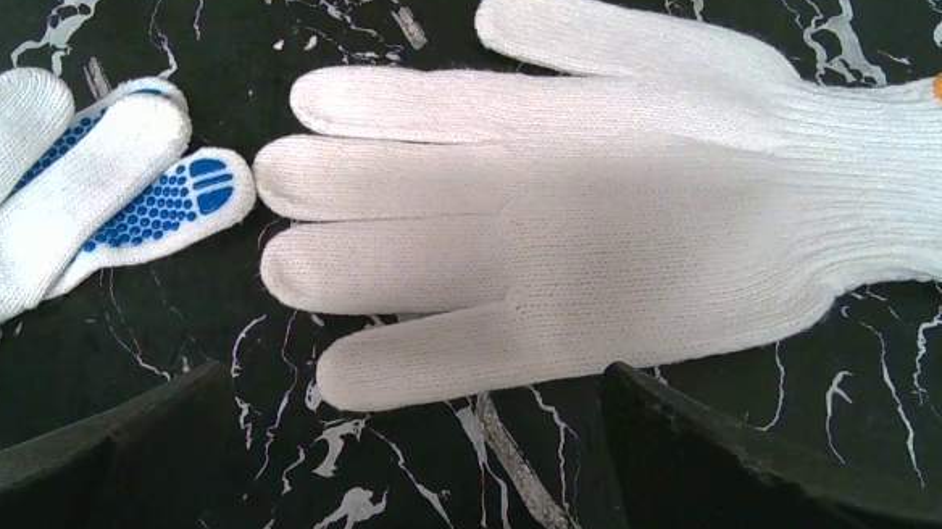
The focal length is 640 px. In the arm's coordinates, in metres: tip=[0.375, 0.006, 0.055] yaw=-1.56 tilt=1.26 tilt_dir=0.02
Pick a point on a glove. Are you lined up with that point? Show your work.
Glove: pixel (18, 178)
Where the gripper would land if lowered straight down: (420, 409)
Offset right in the image ≈ -0.123 m
Offset up in the image ≈ 0.065 m
Image right, in the arm's axes = (cos(yaw), sin(yaw)) = (cos(-1.56), sin(-1.56)) = (0.011, -1.000)
Image up, in the arm's axes = (-sin(yaw), cos(yaw)) = (1.000, 0.011)
Move = offset right · image right + offset up · image up = -0.123 · (0.011, -1.000) + 0.065 · (1.000, 0.011) = (0.064, 0.124) m
Target = tip + move = (0.375, 0.006) + (0.064, 0.124) = (0.439, 0.130) m
Distance to move = √(0.064² + 0.124²) = 0.140 m
Lined up (within 0.02 m)? 0.140 ≥ 0.02, so no
